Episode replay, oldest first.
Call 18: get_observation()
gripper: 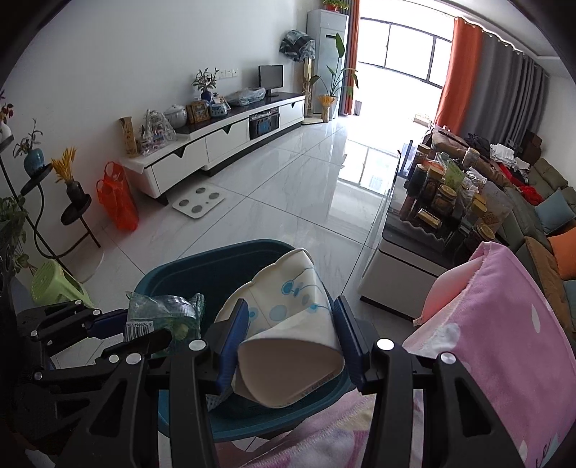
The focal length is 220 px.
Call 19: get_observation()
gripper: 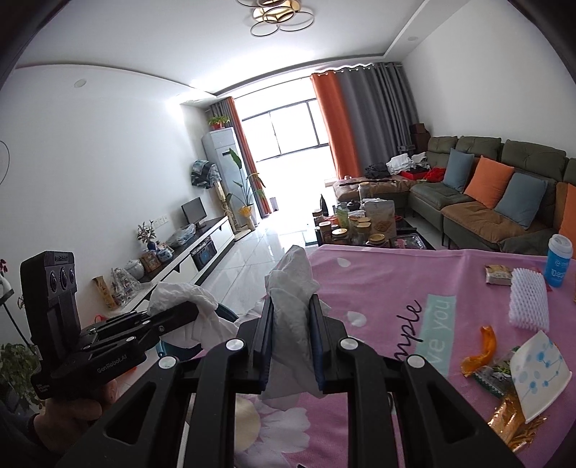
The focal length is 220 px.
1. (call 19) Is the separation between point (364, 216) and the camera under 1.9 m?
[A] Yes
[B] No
A
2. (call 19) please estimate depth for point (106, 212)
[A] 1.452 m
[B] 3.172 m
A
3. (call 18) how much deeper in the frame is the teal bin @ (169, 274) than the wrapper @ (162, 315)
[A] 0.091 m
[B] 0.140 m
A
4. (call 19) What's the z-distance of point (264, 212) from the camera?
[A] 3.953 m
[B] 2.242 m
A
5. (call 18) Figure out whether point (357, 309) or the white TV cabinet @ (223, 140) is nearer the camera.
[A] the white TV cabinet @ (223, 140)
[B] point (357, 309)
B
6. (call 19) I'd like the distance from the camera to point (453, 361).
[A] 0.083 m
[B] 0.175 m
B
